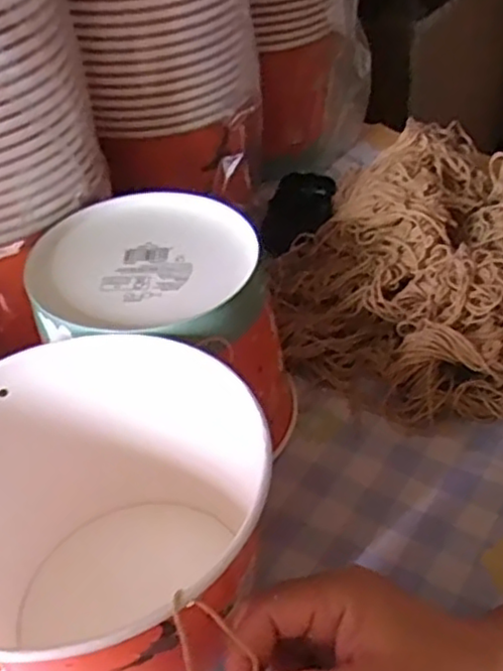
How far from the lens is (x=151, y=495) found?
0.407 metres

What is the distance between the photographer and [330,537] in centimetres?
40.6

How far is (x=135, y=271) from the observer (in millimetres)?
415

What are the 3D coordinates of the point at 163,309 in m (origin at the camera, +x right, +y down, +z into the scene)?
(-0.046, -0.012, 0.387)

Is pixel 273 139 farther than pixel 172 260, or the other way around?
pixel 273 139

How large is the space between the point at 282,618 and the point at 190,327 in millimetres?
162

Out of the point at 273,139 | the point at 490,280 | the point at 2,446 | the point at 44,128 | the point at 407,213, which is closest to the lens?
the point at 2,446

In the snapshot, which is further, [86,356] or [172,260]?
[172,260]

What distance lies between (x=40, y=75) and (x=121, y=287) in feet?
0.386

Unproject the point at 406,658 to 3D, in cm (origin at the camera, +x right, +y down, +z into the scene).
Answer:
(6.2, 13.0, 25.7)

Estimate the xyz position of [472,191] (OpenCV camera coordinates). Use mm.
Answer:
(194, -124, 597)

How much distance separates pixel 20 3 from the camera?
0.382m

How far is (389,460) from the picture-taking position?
1.472 ft

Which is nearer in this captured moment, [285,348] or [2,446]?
[2,446]

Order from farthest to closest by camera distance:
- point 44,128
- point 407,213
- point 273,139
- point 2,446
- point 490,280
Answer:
point 273,139 → point 407,213 → point 490,280 → point 44,128 → point 2,446

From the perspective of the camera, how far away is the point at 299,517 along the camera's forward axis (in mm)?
421

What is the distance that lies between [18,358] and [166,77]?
0.792 ft

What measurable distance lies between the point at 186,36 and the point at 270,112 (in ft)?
0.692

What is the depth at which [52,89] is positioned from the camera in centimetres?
41.0

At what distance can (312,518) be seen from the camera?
1.376ft

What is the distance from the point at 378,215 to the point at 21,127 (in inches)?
10.30

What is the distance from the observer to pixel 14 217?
41.4 cm

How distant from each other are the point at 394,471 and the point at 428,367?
7.4 centimetres
